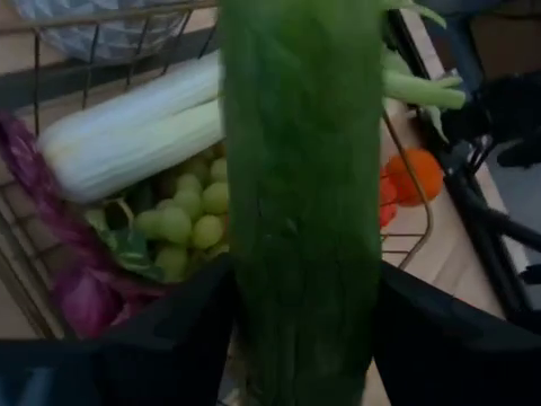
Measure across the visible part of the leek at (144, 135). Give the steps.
True span ~ 5.0 cm
Opposite edges: (125, 93), (161, 170)
Span in pixels = sqrt((161 - 125)**2 + (170 - 93)**2) = 85 px
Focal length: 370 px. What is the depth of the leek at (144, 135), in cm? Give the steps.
Distance from the camera = focal length * true span / span in pixels = 370 * 5.0 / 85 = 21.8 cm
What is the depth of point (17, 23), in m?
0.259
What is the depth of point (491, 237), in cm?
63.9
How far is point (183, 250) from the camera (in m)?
0.206
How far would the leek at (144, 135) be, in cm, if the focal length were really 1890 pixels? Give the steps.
Distance from the camera = focal length * true span / span in pixels = 1890 * 5.0 / 85 = 111.2 cm
